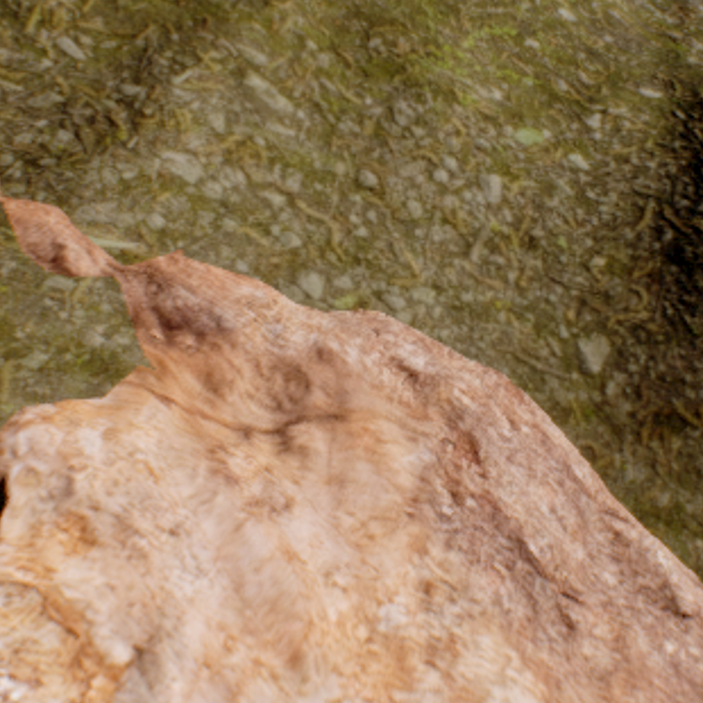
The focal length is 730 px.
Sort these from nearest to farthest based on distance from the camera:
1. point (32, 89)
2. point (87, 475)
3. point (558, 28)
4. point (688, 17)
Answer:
1. point (87, 475)
2. point (32, 89)
3. point (558, 28)
4. point (688, 17)

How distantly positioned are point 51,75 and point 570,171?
1974 centimetres

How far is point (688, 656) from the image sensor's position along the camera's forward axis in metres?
19.4

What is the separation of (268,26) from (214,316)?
44.4 ft

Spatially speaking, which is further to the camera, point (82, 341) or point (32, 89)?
point (32, 89)

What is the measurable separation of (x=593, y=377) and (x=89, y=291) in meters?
16.3

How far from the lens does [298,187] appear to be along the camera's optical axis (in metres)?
24.9

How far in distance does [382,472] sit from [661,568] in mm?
8503

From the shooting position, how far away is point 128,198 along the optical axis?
22541mm

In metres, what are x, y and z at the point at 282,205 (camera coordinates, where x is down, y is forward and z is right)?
(-5.03, 24.38, -2.25)

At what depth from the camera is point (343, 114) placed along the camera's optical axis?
27.1 meters

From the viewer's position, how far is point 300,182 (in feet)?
82.2

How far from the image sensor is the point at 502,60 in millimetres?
31481

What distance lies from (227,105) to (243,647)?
17457 millimetres

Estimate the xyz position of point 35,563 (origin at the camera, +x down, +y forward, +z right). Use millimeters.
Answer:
(4232, 16550, -6428)

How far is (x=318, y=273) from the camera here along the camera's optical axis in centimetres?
2374

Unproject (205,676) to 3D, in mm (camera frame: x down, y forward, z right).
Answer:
(6336, 15826, -2795)

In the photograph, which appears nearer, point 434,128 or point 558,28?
point 434,128

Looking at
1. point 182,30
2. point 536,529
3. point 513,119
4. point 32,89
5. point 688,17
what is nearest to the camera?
point 536,529

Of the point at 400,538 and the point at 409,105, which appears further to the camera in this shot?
the point at 409,105

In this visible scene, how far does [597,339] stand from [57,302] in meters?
17.5

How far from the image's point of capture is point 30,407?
19.1m

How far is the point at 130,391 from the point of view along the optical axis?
65.6 feet
